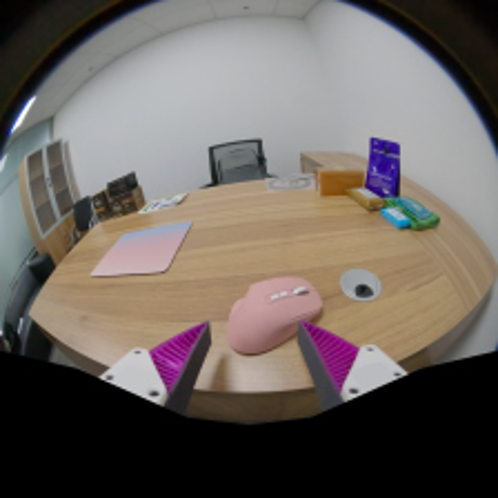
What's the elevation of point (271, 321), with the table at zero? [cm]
3.1 cm
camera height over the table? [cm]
20.4 cm
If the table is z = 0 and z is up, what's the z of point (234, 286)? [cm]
0.0 cm
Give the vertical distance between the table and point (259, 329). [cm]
2.6 cm
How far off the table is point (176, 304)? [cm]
0.0 cm
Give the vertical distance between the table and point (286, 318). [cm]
2.8 cm
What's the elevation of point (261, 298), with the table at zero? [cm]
4.4 cm
